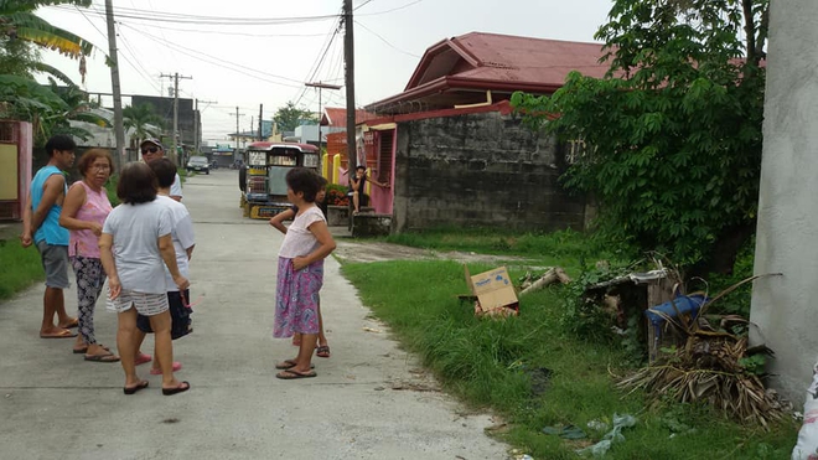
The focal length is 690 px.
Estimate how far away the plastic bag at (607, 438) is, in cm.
379.3
